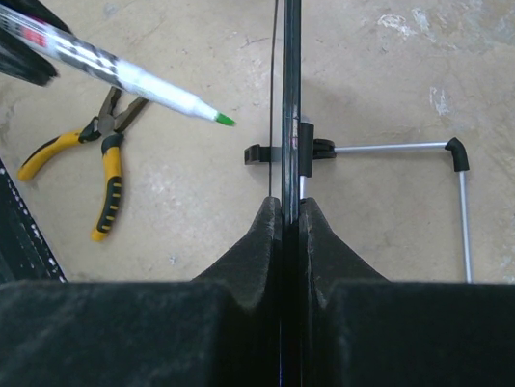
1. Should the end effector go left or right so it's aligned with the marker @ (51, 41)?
left
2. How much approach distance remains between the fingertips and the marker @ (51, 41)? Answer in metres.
0.04
